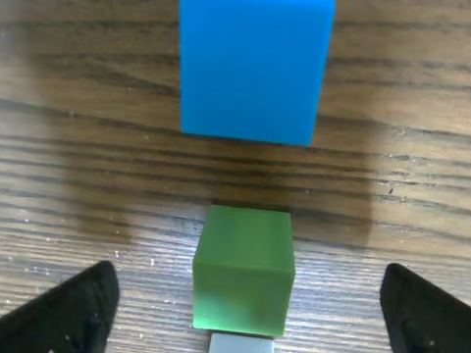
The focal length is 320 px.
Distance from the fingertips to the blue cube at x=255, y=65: 65 millimeters.
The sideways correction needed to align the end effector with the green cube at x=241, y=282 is 2 millimeters left.
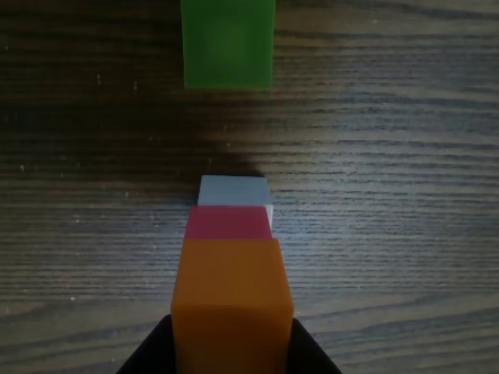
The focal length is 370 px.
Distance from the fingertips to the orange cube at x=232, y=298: 21 millimeters.
